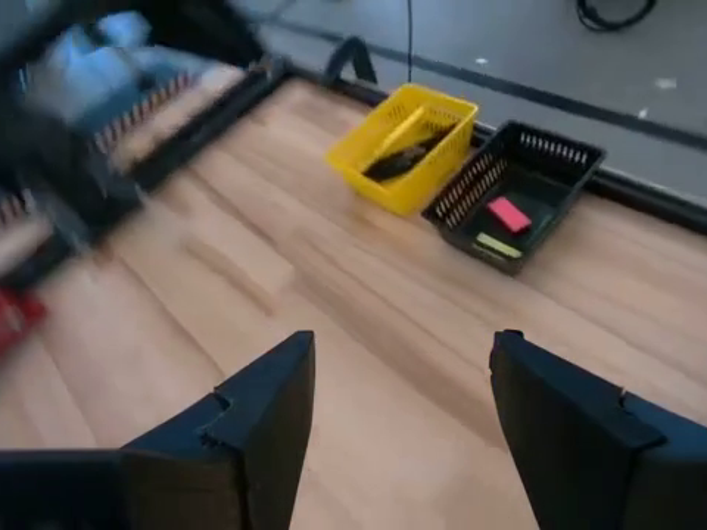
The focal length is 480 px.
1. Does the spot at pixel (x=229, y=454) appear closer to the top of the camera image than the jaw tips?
No.
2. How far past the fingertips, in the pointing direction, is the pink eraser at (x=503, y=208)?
401 mm.
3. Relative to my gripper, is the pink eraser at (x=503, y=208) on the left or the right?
Right.
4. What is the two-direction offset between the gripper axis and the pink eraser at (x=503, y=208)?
Right by 138 mm, down by 62 mm.
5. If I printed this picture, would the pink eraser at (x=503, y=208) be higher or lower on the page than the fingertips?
Higher.
